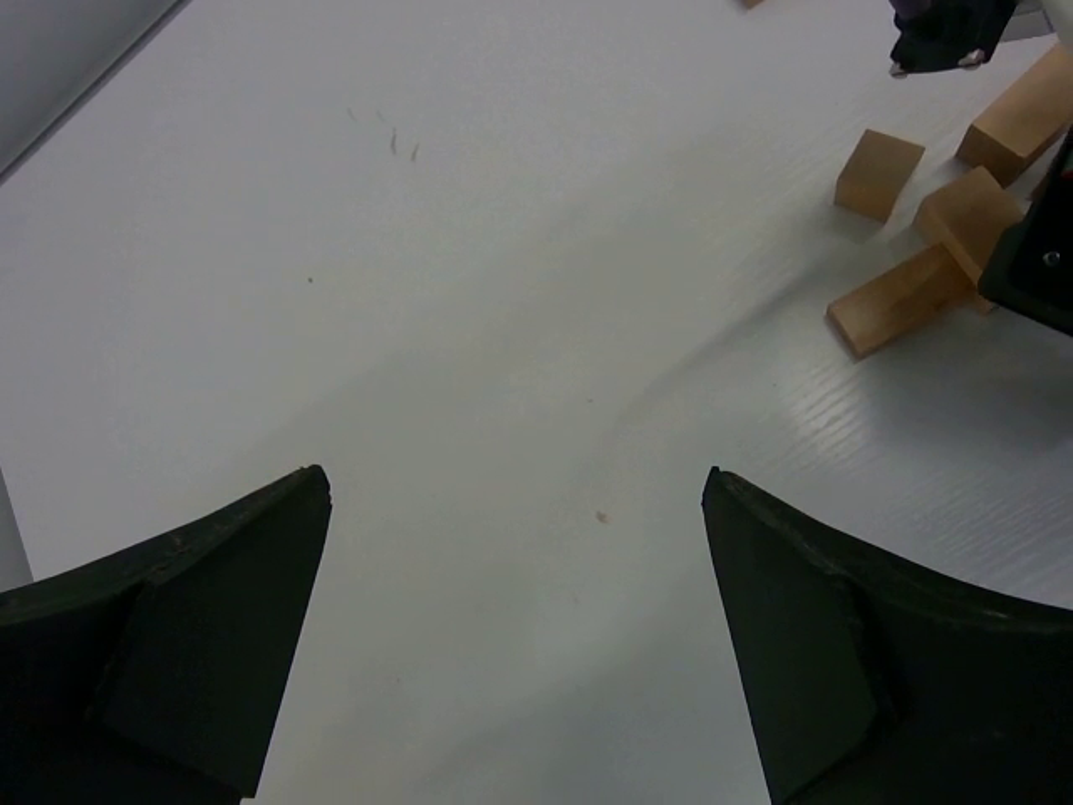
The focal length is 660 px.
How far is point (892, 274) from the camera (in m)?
0.266
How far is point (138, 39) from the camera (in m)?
0.479
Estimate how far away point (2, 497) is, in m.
0.442
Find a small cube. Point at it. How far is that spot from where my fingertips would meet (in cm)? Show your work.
Where the fingertips would meet: at (513, 485), depth ≈ 14.9 cm
Small cube: at (881, 173), depth ≈ 26.4 cm
Forward = object depth - fingertip depth = 26.4 - 14.9 = 11.5 cm
Right of the fingertips ≈ 14.4 cm
Down from the fingertips ≈ -11.2 cm
Straight-line distance = √(forward² + right² + down²) = √(11.5² + 14.4² + (-11.2)²) = 21.6 cm
